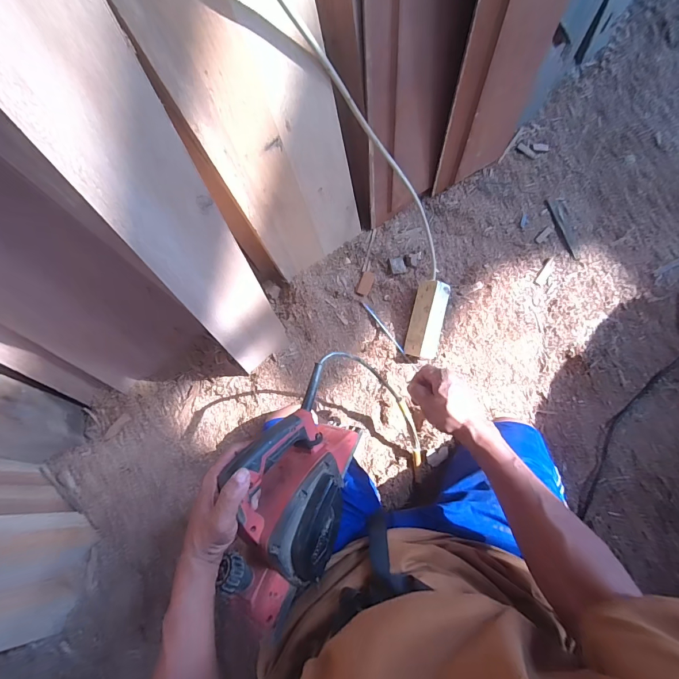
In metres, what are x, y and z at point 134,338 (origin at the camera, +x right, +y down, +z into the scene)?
(-0.379, -0.003, 0.665)

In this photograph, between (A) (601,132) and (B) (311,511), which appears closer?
(B) (311,511)

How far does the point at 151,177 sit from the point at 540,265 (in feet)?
2.490

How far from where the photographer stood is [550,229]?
0.791m

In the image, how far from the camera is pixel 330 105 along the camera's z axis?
1.668 ft

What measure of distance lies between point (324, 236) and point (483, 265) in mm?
351

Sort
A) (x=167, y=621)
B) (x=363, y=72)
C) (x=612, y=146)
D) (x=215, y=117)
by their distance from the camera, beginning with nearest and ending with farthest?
(x=167, y=621) → (x=215, y=117) → (x=363, y=72) → (x=612, y=146)

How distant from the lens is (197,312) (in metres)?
0.520

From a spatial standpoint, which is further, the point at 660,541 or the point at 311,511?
the point at 660,541

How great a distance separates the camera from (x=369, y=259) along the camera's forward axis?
77.3cm

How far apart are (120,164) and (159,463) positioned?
1.868ft

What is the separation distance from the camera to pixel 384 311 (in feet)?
2.488

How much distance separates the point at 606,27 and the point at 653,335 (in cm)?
69.6

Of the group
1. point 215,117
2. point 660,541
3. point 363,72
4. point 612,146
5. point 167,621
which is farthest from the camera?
point 612,146

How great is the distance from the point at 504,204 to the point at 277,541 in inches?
31.15

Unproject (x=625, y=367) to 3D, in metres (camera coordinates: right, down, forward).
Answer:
(0.621, 0.061, 0.781)

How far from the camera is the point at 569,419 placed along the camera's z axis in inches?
30.01

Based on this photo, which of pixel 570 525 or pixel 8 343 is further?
pixel 8 343

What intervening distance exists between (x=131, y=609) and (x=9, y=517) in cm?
26.7

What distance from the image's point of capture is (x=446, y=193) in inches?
31.15

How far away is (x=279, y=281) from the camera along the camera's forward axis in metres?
0.751

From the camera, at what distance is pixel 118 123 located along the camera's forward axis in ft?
1.012

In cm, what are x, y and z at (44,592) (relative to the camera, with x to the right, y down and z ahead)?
(-49.0, 42.1, 59.8)
